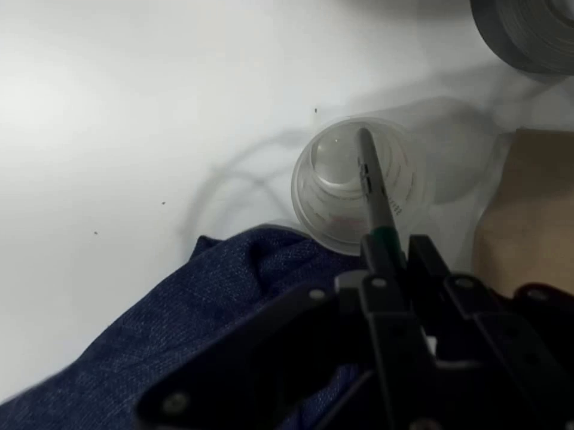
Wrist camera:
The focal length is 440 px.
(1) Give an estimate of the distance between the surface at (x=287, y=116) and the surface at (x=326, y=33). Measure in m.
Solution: 0.073 m
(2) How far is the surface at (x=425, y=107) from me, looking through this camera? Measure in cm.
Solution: 36.5 cm
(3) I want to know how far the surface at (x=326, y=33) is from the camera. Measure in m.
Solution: 0.348 m
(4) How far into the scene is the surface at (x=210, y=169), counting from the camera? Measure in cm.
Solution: 38.7 cm
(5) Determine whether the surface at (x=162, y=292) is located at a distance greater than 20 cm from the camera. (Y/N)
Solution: Y
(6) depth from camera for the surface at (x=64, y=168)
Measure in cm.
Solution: 39.0 cm
